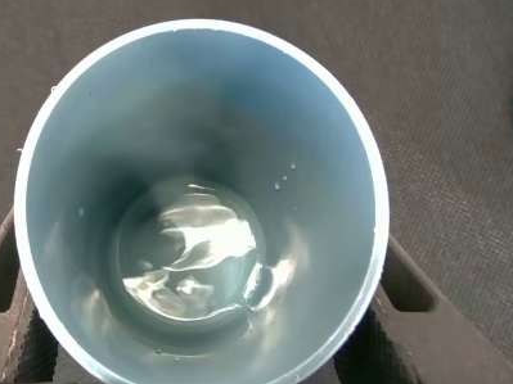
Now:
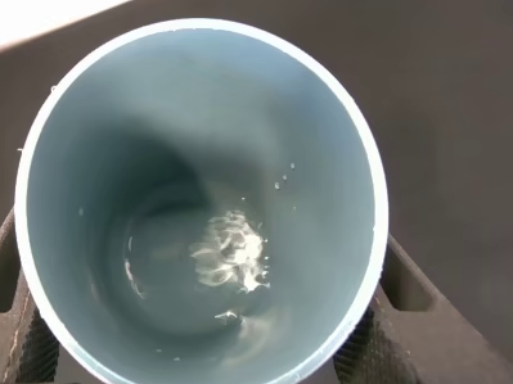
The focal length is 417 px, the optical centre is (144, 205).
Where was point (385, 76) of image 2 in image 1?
[7, 22]
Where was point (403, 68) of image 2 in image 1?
[30, 9]
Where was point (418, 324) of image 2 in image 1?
on the gripper
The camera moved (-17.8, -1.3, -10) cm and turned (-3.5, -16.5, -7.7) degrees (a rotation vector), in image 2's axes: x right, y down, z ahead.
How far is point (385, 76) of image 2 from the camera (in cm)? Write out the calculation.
Match in image 1: (7, 22)
Lens distortion: small
Corrected for the turn = (7, 22) rotated by (3.5, 16.5, 7.7) degrees = (156, -9)
Parallax in x = 156 - 385 = -229 px
Pixels from centre = 156 - 144 = 12 px
Depth = (focal length * move right - pixels from centre * move ahead) / parallax = (417 * (-17.8) - 12 * (-10)) / (-229) = (-7422.6 - (-120)) / (-229) = -7302.6 / (-229) = 31.9 cm
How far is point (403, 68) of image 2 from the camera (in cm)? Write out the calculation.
Match in image 1: (30, 9)
Lens distortion: small
Corrected for the turn = (30, 9) rotated by (3.5, 16.5, 7.7) degrees = (180, -23)
Parallax in x = 180 - 403 = -223 px
Pixels from centre = 180 - 144 = 36 px
Depth = (focal length * move right - pixels from centre * move ahead) / parallax = (417 * (-17.8) - 36 * (-10)) / (-223) = (-7422.6 - (-360)) / (-223) = -7062.6 / (-223) = 31.7 cm
